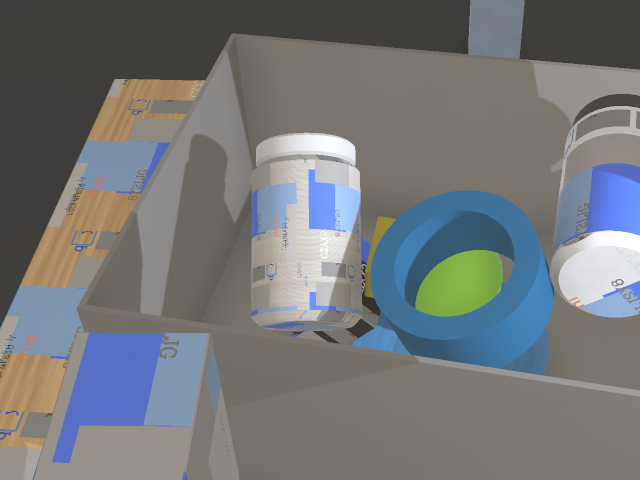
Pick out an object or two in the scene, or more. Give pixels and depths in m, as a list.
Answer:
- jar (306, 234): 0.659 m

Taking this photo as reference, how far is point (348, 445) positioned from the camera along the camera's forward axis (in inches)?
24.62

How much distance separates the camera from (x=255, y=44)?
801 mm

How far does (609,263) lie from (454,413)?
0.131 m

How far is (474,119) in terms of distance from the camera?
799 mm

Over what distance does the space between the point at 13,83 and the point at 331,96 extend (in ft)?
6.678

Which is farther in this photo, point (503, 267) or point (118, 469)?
point (503, 267)

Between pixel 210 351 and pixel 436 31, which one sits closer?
pixel 210 351

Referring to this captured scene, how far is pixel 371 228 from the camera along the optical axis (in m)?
0.876

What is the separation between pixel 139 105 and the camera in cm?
103.4

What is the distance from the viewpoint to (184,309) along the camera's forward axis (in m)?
0.768

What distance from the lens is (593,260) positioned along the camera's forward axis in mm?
607

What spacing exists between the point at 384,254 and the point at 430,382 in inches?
4.36

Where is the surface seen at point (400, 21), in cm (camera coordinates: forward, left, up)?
(276.8, -22.0, 59.6)

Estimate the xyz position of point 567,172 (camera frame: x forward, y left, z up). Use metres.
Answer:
(0.668, -0.163, 0.044)

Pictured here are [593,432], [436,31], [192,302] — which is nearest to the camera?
[593,432]

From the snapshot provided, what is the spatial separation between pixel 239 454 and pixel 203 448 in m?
0.257

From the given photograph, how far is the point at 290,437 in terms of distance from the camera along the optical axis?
0.635 meters
